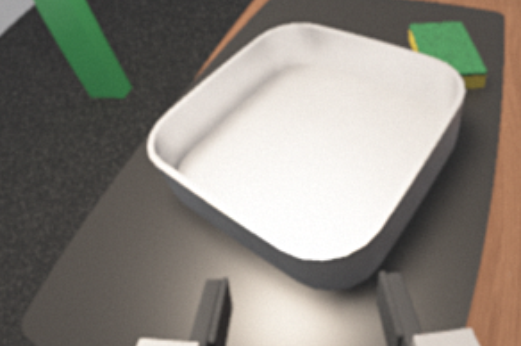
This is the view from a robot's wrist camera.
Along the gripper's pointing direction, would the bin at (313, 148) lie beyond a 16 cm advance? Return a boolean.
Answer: true
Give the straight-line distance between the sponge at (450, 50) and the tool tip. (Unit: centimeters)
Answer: 40.0
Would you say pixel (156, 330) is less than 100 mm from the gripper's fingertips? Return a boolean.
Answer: false
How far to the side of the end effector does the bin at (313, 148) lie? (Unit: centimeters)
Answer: 1.5 to the right
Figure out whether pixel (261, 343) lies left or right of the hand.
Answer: left
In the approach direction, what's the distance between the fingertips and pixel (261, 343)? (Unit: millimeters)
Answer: 116
